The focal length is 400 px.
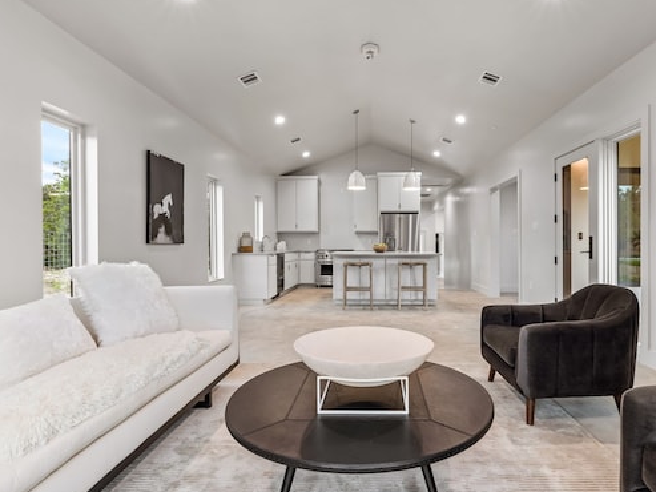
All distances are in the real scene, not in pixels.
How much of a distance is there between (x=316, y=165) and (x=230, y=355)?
7.20 metres

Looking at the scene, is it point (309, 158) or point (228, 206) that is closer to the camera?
point (228, 206)

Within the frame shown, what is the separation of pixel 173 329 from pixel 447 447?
1.90m

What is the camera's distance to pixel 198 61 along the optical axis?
12.6 feet

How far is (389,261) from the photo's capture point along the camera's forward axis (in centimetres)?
621

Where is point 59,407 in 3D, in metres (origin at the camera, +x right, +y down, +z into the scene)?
(-0.89, 0.54, 1.40)

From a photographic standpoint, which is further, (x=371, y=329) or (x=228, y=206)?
(x=228, y=206)

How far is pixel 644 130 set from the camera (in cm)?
297

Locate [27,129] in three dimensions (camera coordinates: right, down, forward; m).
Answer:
(-1.86, -0.72, 2.68)

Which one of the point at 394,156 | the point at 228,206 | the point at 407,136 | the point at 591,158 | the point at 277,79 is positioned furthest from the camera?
the point at 394,156

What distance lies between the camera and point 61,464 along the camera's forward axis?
1.30m

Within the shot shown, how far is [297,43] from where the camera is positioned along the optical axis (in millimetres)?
3874

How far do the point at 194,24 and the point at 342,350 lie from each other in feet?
9.55

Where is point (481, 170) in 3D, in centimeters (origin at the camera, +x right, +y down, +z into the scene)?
(303, -148, 772)

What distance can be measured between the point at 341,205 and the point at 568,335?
7507 mm

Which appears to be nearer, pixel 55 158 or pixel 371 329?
pixel 371 329

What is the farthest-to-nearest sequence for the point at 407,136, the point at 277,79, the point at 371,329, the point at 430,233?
the point at 430,233 → the point at 407,136 → the point at 277,79 → the point at 371,329

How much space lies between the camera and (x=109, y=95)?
354cm

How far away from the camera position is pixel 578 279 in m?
4.18

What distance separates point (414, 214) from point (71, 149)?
6.61 metres

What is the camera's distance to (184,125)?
193 inches

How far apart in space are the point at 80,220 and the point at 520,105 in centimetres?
468

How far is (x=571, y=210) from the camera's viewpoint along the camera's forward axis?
14.3 feet
